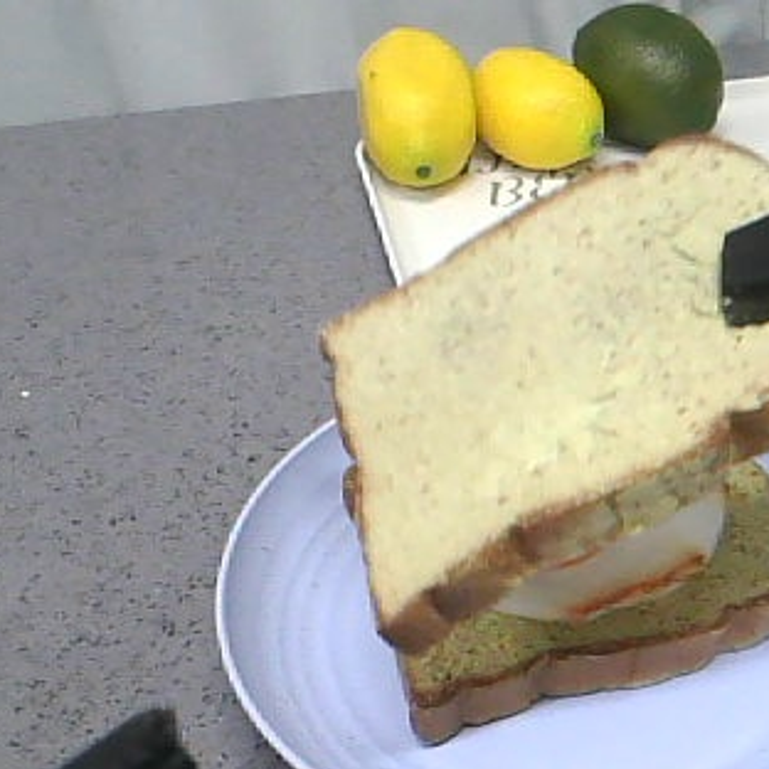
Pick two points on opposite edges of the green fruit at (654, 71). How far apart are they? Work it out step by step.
True size ≈ 6.0 cm
Endpoints: (602, 95), (710, 46)
Apparent size = √((710 − 602)² + (95 − 46)²) = 119 px
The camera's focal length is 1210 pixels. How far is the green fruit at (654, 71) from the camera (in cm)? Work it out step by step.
Depth = focal length × true size ÷ apparent size = 1210 × 6.0 ÷ 119 = 61.0 cm
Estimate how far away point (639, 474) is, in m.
0.290
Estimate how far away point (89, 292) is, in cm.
57.0
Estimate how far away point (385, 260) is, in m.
0.585
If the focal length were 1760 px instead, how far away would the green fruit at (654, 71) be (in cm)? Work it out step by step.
Depth = focal length × true size ÷ apparent size = 1760 × 6.0 ÷ 119 = 88.7 cm
